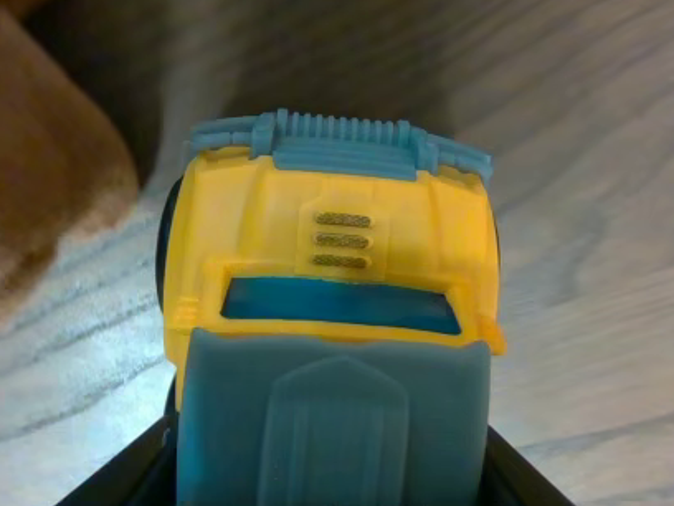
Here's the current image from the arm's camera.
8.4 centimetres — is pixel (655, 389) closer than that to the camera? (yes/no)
No.

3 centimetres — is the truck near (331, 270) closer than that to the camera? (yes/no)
No.

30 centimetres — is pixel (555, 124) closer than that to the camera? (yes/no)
Yes.

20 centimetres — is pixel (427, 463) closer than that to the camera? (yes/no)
Yes.

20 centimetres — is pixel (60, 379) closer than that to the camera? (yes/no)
Yes.

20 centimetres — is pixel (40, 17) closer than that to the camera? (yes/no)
Yes.

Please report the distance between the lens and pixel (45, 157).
~8.4 centimetres.

